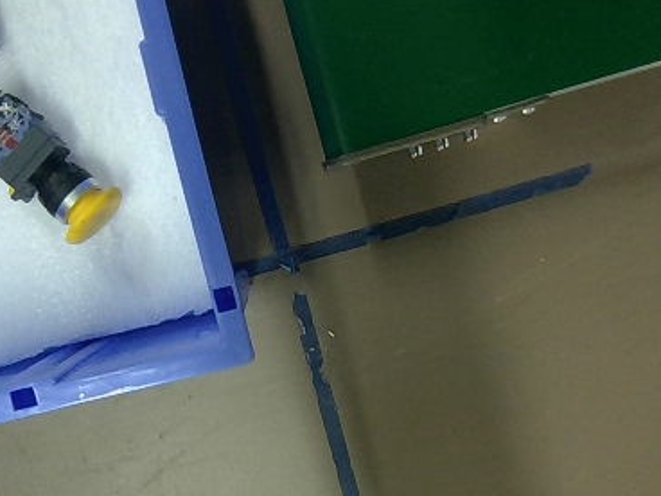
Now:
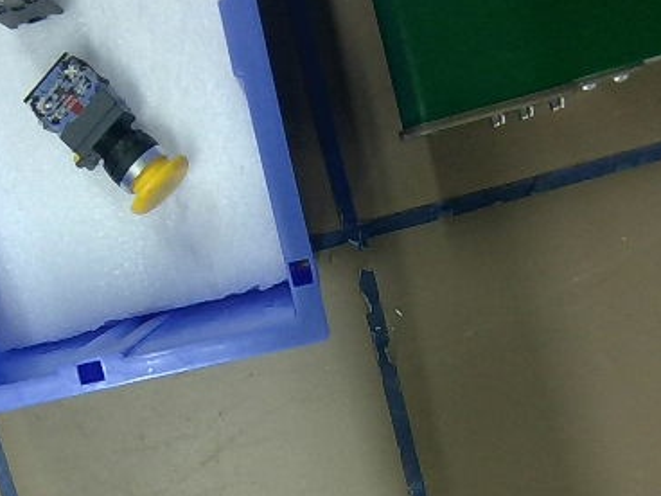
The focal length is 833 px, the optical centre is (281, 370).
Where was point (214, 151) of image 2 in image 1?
[148, 182]
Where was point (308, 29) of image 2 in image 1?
[236, 65]
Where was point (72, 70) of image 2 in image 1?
[6, 107]
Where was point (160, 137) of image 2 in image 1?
[94, 170]
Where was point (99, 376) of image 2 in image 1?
[32, 402]
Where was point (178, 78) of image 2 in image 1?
[111, 112]
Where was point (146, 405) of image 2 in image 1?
[88, 429]
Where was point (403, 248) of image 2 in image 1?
[333, 273]
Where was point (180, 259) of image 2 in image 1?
[117, 287]
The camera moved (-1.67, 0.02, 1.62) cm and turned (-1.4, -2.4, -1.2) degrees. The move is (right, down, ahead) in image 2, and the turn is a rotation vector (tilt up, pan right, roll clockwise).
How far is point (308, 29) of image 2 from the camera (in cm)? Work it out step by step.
In image 1: (236, 65)
Lens distortion: small
Corrected for the turn = (236, 65) rotated by (1.4, 2.4, 1.2) degrees = (277, 42)
Disparity in x = 277 - 308 = -31 px
Pixels from centre = 277 - 281 = -4 px
Depth = (focal length · move right - pixels from centre · move ahead) / disparity = (833 · (-1.67) - (-4) · 1.62) / (-31) = (-1391.11 - (-6.48)) / (-31) = -1384.63 / (-31) = 44.7 cm
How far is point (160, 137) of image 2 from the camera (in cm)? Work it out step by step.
In image 1: (94, 170)
Lens distortion: small
Corrected for the turn = (94, 170) rotated by (1.4, 2.4, 1.2) degrees = (134, 147)
Disparity in x = 134 - 160 = -26 px
Pixels from centre = 134 - 281 = -147 px
Depth = (focal length · move right - pixels from centre · move ahead) / disparity = (833 · (-1.67) - (-147) · 1.62) / (-26) = (-1391.11 - (-238.14)) / (-26) = -1152.97 / (-26) = 44.3 cm
